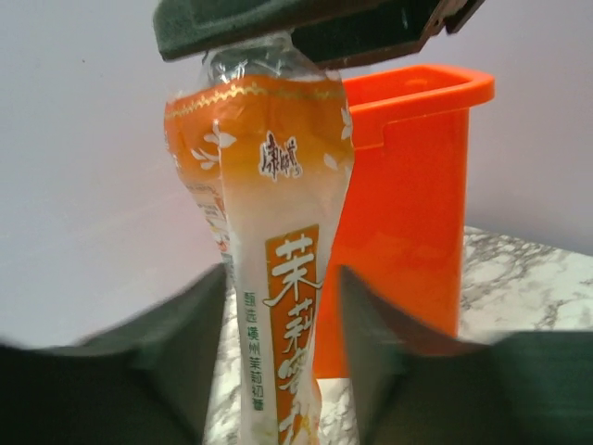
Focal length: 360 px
From the viewpoint of this photo, the spot at pixel (494, 154) is seventy-six centimetres away.
In camera coordinates, the spot at pixel (287, 177) has a depth of ten centimetres.
The distance from the camera to the spot at pixel (87, 287) is sixty-four centimetres.
The range from the camera to the spot at pixel (374, 280) is forty-four centimetres.
From the lens, the spot at pixel (282, 416) is about thirteen centimetres away.
